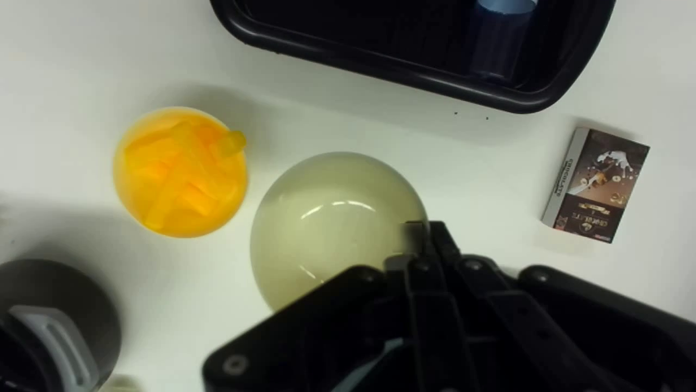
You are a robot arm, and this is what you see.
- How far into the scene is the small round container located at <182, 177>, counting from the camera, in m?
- roughly 0.248 metres
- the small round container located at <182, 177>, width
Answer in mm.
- roughly 80 millimetres
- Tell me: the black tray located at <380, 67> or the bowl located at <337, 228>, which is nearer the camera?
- the bowl
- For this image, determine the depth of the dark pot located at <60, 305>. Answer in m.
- roughly 0.251 metres
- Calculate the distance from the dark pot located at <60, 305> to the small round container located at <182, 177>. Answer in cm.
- roughly 11.2 centimetres
